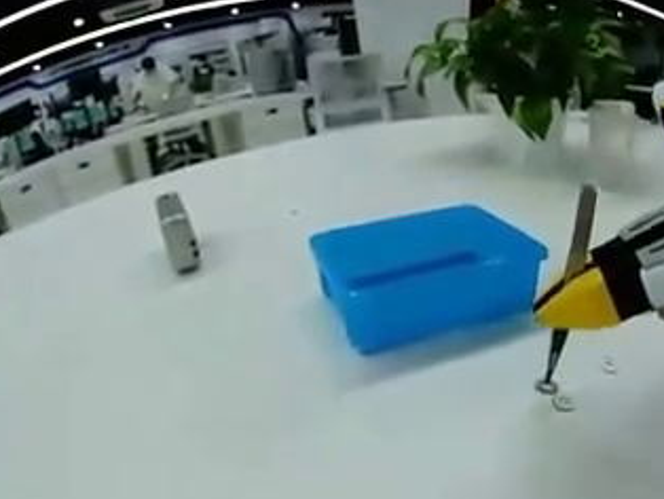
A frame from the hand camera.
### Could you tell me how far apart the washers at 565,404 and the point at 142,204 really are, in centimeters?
approximately 78.6cm

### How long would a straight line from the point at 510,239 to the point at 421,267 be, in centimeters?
approximately 9.0cm

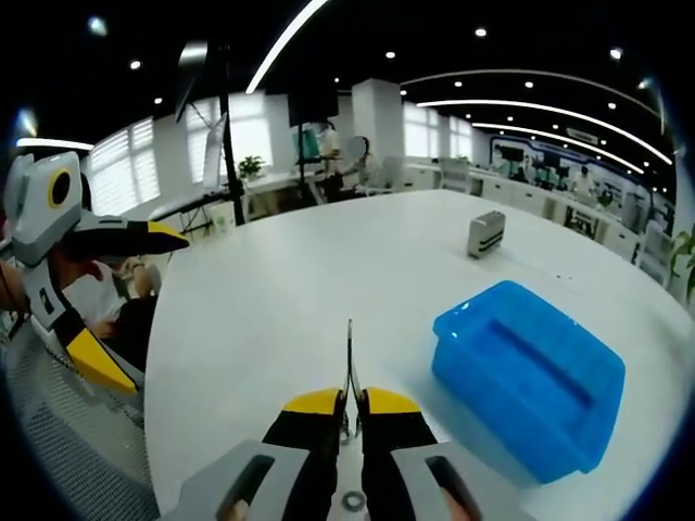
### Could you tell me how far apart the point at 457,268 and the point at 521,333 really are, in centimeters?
approximately 16.0cm

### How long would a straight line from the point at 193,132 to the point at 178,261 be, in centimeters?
approximately 413.6cm

